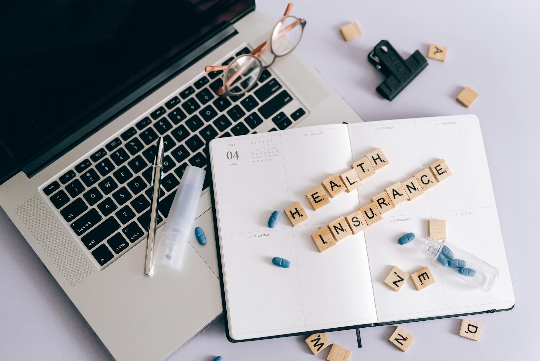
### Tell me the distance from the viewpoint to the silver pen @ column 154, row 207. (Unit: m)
That's 0.591 m.

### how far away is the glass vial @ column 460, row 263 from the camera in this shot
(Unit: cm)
The depth is 59.8 cm.

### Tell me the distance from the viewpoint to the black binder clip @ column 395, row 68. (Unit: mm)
674 mm from the camera.

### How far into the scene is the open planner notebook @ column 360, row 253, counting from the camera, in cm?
It's roughly 60.0 cm from the lens.

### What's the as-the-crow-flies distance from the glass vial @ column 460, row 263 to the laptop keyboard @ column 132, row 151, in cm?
Around 35.5 cm.

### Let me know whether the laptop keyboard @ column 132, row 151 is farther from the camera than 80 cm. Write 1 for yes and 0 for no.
0

